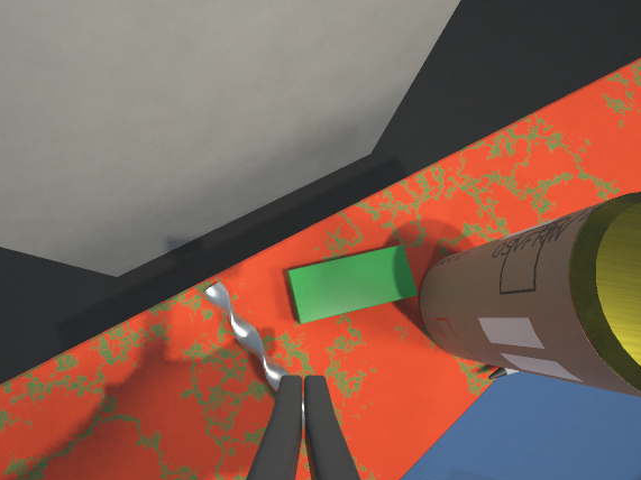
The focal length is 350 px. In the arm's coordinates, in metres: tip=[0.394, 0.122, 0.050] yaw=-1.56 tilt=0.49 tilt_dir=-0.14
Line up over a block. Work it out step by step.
Block: at (350, 284)
Going straight down, the gripper lands at: (292, 363)
Error right in the image ≈ 0.033 m
Error up in the image ≈ 0.046 m
Image right, in the arm's axes = (cos(yaw), sin(yaw)) = (cos(-1.56), sin(-1.56)) = (0.011, -1.000)
Image up, in the arm's axes = (-sin(yaw), cos(yaw)) = (1.000, 0.011)
Move = error right × image right + error up × image up = 0.033 × (0.011, -1.000) + 0.046 × (1.000, 0.011) = (0.046, -0.032) m
New position = tip + move = (0.394, 0.122) + (0.046, -0.032) = (0.440, 0.090) m
Distance to move = √(0.046² + (-0.032)²) = 0.056 m
Lined up before moving (within 0.02 m)? 0.056 ≥ 0.02, so no
